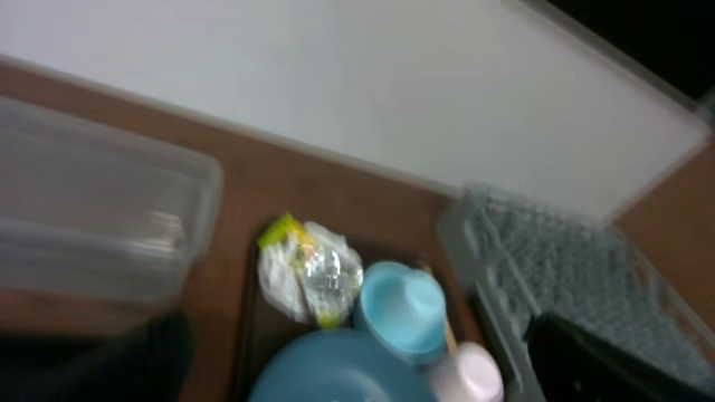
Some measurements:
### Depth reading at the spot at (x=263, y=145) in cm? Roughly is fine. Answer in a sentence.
The estimated depth of the spot at (x=263, y=145) from the camera is 61 centimeters.

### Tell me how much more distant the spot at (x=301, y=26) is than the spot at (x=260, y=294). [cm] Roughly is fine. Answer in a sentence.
Relative to the camera, the spot at (x=301, y=26) is deeper than the spot at (x=260, y=294) by 12 centimeters.

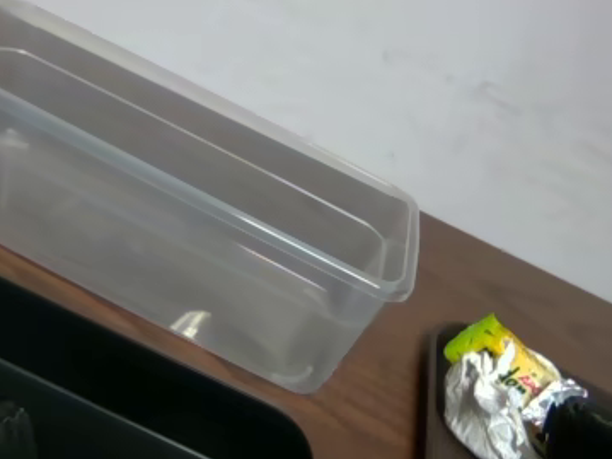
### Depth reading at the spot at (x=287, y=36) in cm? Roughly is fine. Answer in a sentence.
The estimated depth of the spot at (x=287, y=36) from the camera is 57 centimeters.

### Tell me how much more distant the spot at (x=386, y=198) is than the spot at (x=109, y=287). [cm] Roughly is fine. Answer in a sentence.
Relative to the camera, the spot at (x=386, y=198) is deeper than the spot at (x=109, y=287) by 6 centimeters.

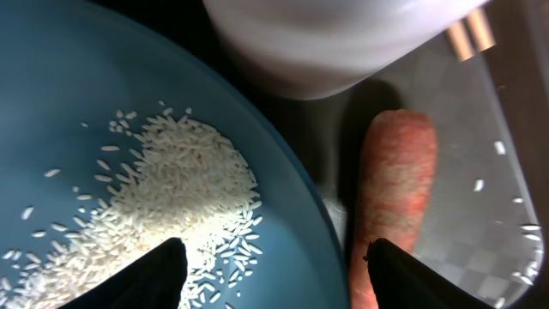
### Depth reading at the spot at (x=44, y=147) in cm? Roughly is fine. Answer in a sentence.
The estimated depth of the spot at (x=44, y=147) from the camera is 12 centimeters.

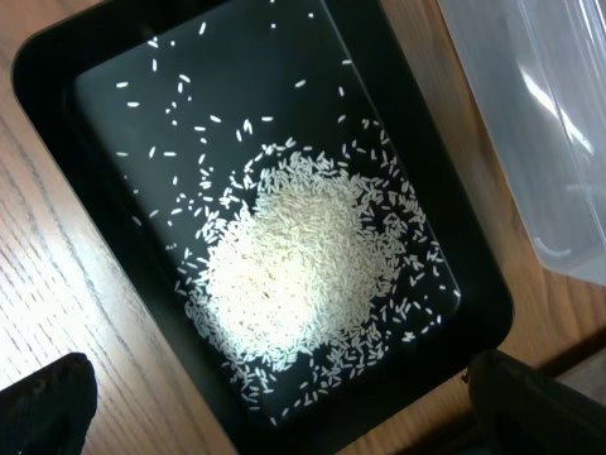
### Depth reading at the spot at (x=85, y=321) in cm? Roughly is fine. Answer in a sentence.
The estimated depth of the spot at (x=85, y=321) from the camera is 24 centimeters.

